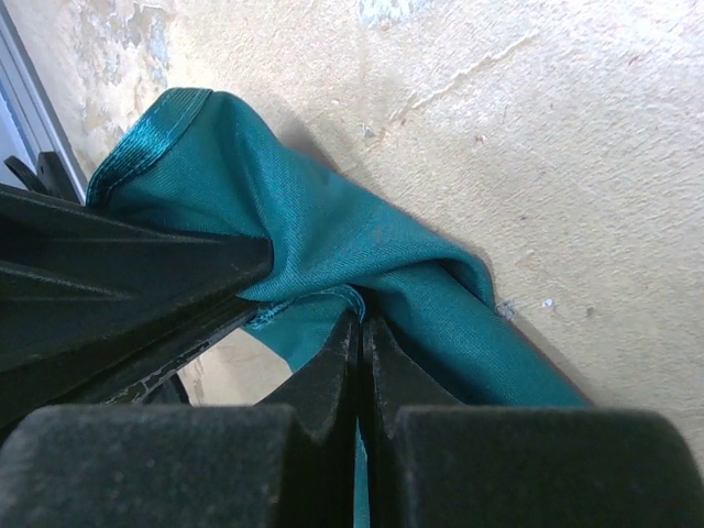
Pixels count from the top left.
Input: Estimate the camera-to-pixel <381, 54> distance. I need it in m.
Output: Approximately 0.130 metres
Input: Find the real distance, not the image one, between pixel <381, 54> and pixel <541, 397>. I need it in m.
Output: Approximately 0.097 metres
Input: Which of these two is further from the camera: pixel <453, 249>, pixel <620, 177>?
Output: Pixel <453, 249>
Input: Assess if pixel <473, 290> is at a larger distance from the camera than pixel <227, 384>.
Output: No
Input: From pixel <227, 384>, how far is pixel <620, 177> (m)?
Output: Approximately 0.211 metres
